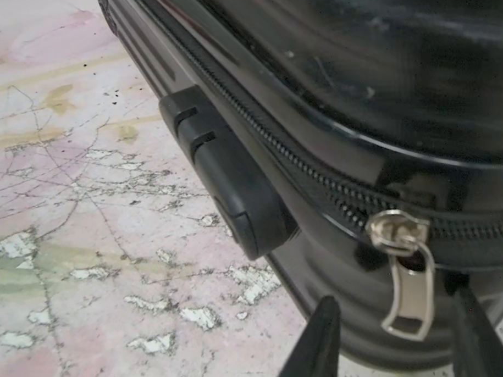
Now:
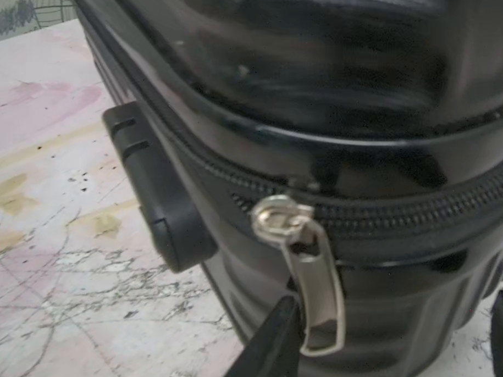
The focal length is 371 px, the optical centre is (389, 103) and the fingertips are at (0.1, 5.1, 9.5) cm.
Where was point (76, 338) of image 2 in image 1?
[92, 212]
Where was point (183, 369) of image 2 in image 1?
[167, 249]
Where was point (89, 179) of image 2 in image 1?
[120, 95]
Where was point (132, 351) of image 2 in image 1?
[131, 229]
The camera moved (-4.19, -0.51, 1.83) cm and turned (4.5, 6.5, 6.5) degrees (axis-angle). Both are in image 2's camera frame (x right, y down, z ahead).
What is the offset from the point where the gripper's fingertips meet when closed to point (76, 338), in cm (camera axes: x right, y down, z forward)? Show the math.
Same point in image 1: (92, 212)
Lens distortion: small
Corrected for the turn = (92, 212) rotated by (-4.5, -6.5, -6.5) degrees = (23, 299)
Parallax in x = 23 − 76 = -53 px
Pixels from centre = 23 − 389 = -366 px
Depth = (focal length × move right − pixels from centre × move ahead) ÷ parallax = (371 × (-4.19) − (-366) × 1.83) ÷ (-53) = (-1554.49 − (-669.78)) ÷ (-53) = -884.71 ÷ (-53) = 16.7 cm
Right of the camera ≈ -14.2 cm
Down from the camera ≈ 10.0 cm
Offset = (right, down, depth) − fingertips = (-14.2, 10.0, 16.7) − (0.1, 5.1, 9.5) = (-14.3, 4.9, 7.2) cm
Between the fingers? no
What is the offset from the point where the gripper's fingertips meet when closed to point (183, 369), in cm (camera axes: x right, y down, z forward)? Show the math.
Same point in image 1: (167, 249)
Lens distortion: small
Corrected for the turn = (167, 249) rotated by (-4.5, -6.5, -6.5) degrees = (117, 327)
Parallax in x = 117 − 183 = -66 px
Pixels from centre = 117 − 389 = -272 px
Depth = (focal length × move right − pixels from centre × move ahead) ÷ parallax = (371 × (-4.19) − (-272) × 1.83) ÷ (-66) = (-1554.49 − (-497.76)) ÷ (-66) = -1056.73 ÷ (-66) = 16.0 cm
Right of the camera ≈ -9.0 cm
Down from the camera ≈ 10.8 cm
Offset = (right, down, depth) − fingertips = (-9.0, 10.8, 16.0) − (0.1, 5.1, 9.5) = (-9.1, 5.7, 6.5) cm
Between the fingers? no
